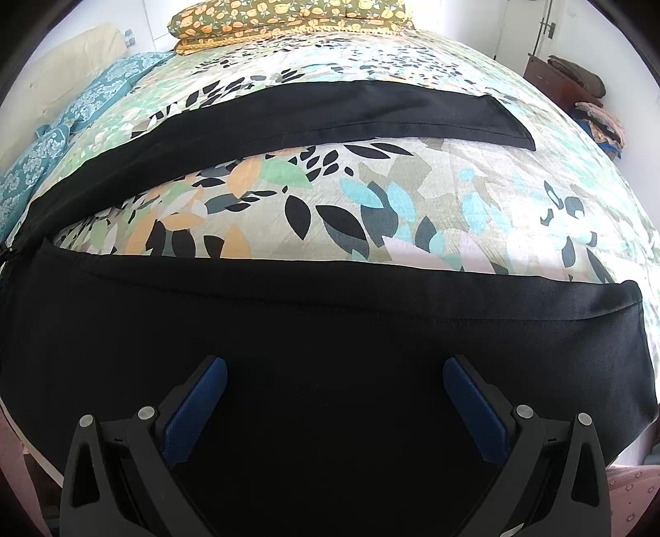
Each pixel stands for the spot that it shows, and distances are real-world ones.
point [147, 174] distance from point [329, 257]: 21.1 centimetres
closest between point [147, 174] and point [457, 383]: Point [457, 383]
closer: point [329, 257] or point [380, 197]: Point [329, 257]
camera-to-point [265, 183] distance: 16.9 centimetres
